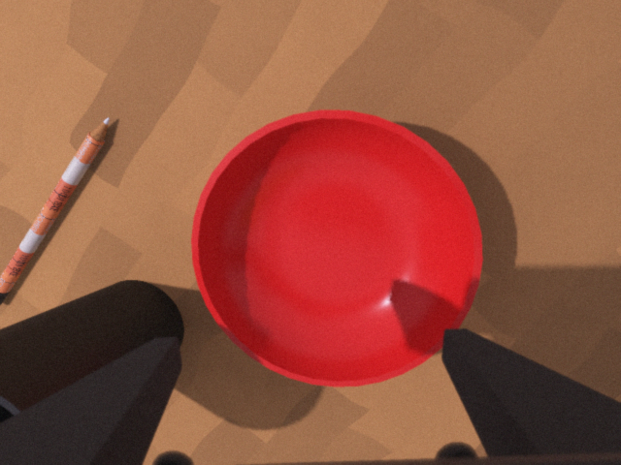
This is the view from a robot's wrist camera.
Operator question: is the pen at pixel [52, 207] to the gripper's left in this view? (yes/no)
Yes.
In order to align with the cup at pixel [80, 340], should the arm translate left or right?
Left.
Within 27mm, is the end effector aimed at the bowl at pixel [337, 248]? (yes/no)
Yes.
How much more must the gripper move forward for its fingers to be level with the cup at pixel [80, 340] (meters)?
Roughly 0.038m.
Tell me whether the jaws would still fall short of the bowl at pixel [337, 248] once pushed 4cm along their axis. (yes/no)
Yes.
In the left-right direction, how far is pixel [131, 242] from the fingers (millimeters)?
Left 94mm.
